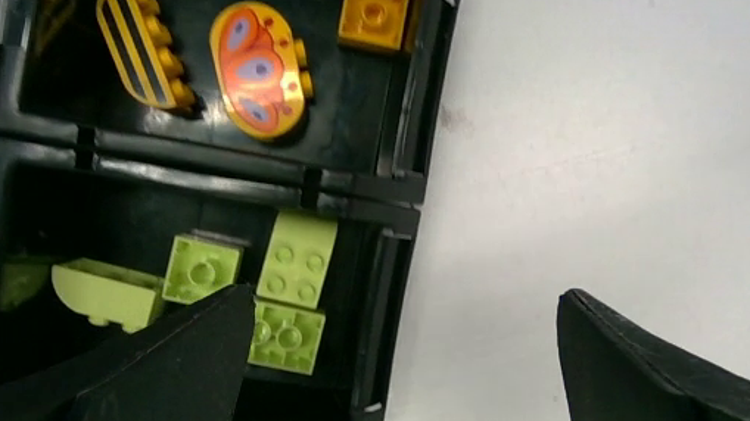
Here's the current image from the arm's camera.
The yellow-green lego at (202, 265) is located 17 cm from the end effector's fingertips.
